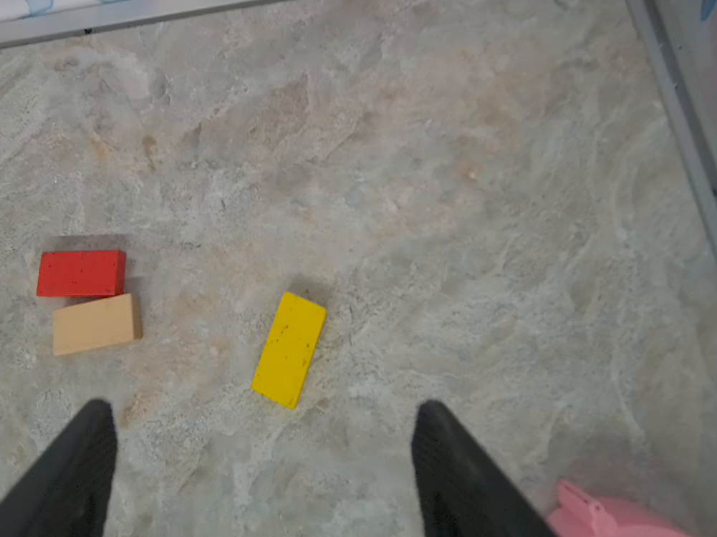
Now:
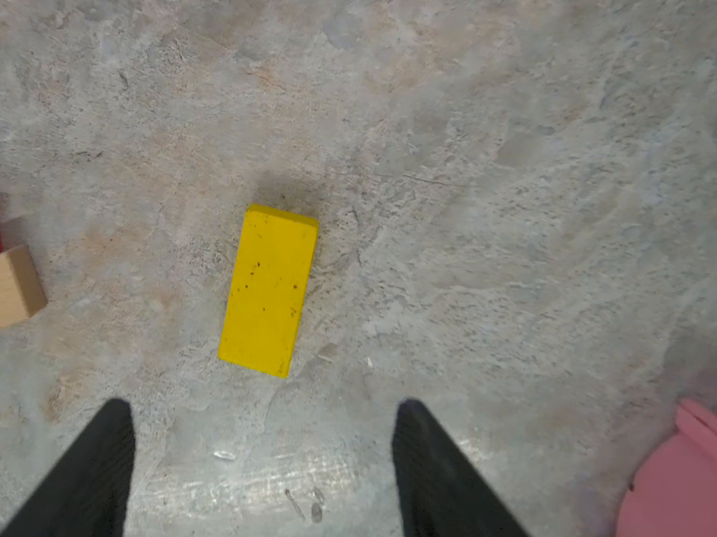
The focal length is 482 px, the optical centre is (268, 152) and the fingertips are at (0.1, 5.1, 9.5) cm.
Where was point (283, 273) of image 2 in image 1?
[301, 335]
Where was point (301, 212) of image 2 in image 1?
[317, 302]
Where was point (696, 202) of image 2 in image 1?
[563, 338]
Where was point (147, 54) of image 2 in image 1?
[239, 192]
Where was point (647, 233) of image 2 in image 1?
[533, 354]
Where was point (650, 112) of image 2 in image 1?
[532, 276]
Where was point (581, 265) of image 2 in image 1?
[492, 368]
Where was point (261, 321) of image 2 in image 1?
[283, 365]
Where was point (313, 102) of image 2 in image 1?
[333, 236]
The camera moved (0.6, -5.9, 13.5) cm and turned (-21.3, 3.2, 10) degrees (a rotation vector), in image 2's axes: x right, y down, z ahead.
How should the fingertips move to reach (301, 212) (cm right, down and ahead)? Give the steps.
Match in image 1: (317, 302)
Lens distortion: small, but non-square pixels can throw off triangulation
Depth by eye ≈ 20.8 cm
Right of the camera ≈ 1.4 cm
Down from the camera ≈ 2.4 cm
Offset = (right, down, depth) − fingertips = (1.4, 2.4, 20.8) − (0.1, 5.1, 9.5) = (1.3, -2.7, 11.3) cm
Would closing now pinch that exact spot? no
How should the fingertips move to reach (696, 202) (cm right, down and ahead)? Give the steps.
Match in image 1: (563, 338)
Lens distortion: small
Corrected for the turn = (563, 338) rotated by (21.3, -3.2, -10) degrees = (524, 102)
Disparity in x = 524 − 696 = -172 px
Pixels from centre = 524 − 268 = 256 px
Depth = (focal length × move right − pixels from centre × move ahead) ÷ disparity = (482 × 0.6 − 256 × 13.5) ÷ (-172) = (289.2 − 3456) ÷ (-172) = -3166.8 ÷ (-172) = 18.4 cm
Right of the camera = (x − centre x) × depth ÷ focal length = (696 − 268) × 18.4 ÷ 482 = 16.3 cm
Down from the camera = (y − centre y) × depth ÷ focal length = (202 − 152) × 18.4 ÷ 482 = 1.9 cm
Offset = (right, down, depth) − fingertips = (16.3, 1.9, 18.4) − (0.1, 5.1, 9.5) = (16.2, -3.2, 8.9) cm
Would closing now pinch that exact spot? no
